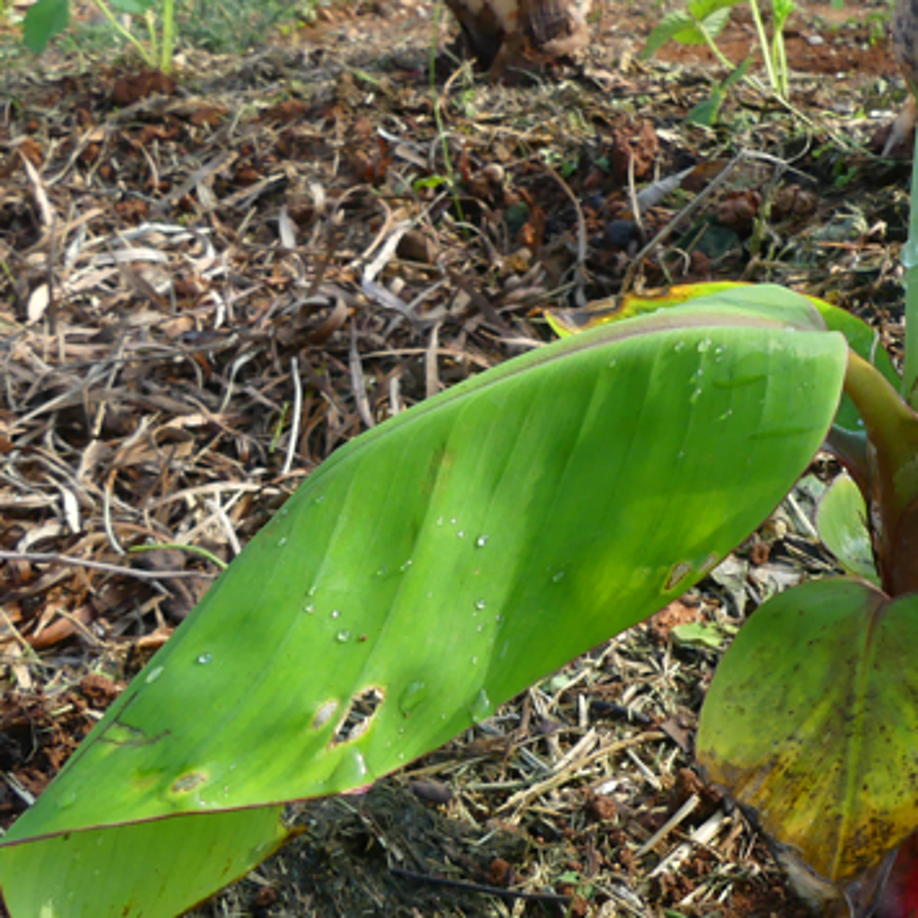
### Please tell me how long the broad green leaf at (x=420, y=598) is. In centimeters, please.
34.8 cm

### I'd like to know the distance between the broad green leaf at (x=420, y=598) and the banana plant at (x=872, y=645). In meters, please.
0.175 m

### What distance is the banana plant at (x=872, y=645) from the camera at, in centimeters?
62.0 cm

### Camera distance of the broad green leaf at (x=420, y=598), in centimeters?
56.1 cm

